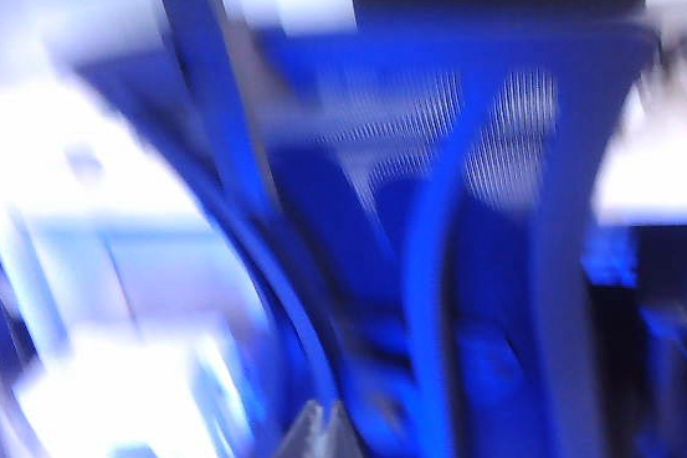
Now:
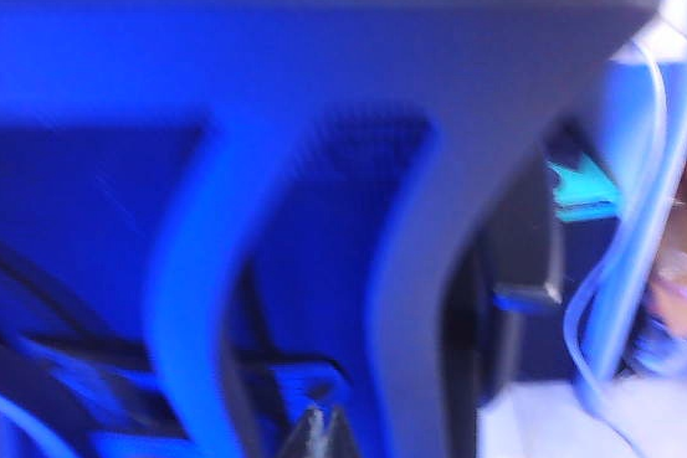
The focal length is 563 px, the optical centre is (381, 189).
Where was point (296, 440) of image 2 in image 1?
on the gripper
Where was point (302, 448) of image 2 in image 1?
on the gripper
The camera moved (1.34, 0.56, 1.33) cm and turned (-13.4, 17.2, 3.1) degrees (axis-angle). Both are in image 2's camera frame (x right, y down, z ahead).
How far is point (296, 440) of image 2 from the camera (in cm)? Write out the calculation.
In image 1: it moves with the camera, so can't triangulate
Depth by eye ~ 8.5 cm
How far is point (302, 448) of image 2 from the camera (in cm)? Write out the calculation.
In image 1: it moves with the camera, so can't triangulate
Depth by eye ~ 8.5 cm
